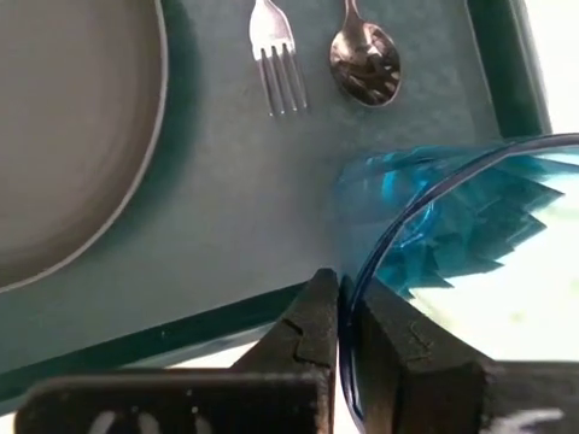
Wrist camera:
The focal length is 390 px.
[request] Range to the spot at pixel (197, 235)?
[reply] Approx. 25.3 centimeters
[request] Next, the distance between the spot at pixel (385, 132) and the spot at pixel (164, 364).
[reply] Approx. 20.0 centimeters
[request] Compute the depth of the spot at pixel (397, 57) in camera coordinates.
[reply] Approx. 22.5 centimeters
